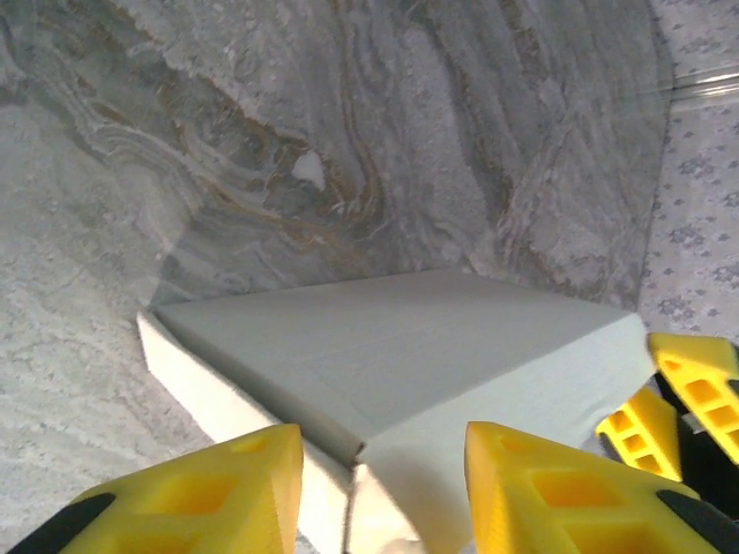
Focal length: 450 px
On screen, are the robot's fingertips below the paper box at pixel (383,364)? yes
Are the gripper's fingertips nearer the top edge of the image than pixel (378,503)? yes
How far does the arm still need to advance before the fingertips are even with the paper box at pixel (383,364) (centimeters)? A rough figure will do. 5 centimeters
